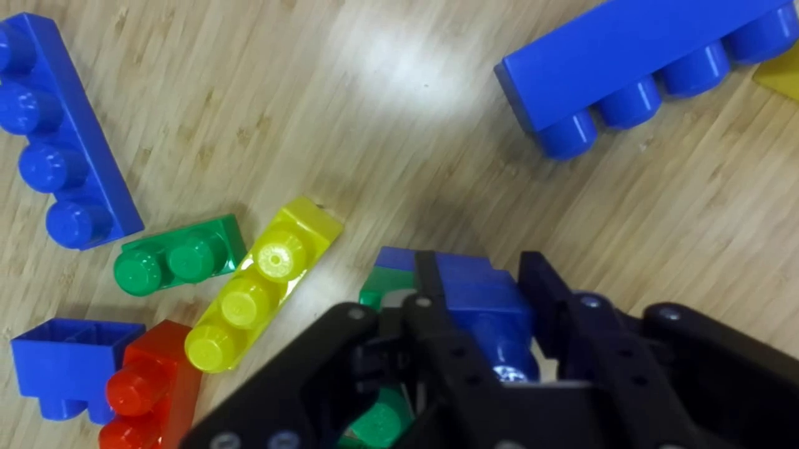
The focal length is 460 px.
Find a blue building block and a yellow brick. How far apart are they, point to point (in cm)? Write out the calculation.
Blue building block: pixel (67, 351), depth ≈ 26.0 cm
Yellow brick: pixel (303, 229), depth ≈ 22.3 cm
Offset across the image ≈ 15.8 cm
Depth offset = 26.0 − 22.3 = 3.7 cm
Total distance = √(offset across the image² + depth offset²) = √(15.8² + 3.7²) = 16.2 cm
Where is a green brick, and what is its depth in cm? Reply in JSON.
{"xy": [176, 257], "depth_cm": 23.4}
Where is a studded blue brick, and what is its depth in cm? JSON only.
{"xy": [587, 67], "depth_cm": 20.5}
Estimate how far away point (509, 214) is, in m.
0.255
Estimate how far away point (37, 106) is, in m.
0.228
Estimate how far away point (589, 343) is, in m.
0.101
